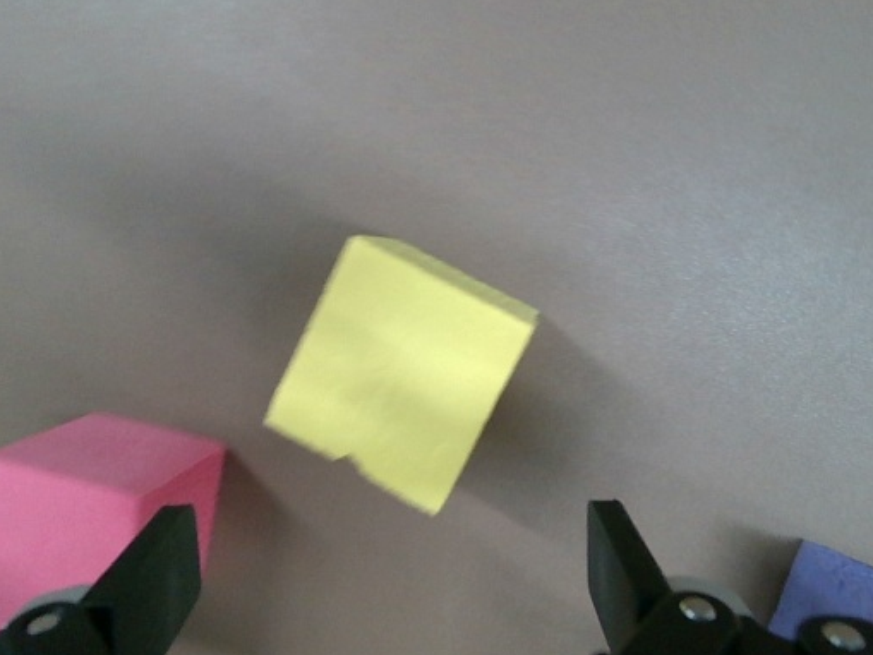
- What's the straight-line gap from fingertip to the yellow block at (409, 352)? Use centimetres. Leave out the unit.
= 4.3
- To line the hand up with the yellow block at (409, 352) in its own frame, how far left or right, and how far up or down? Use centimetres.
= 0.3 to the right, then 3.4 up
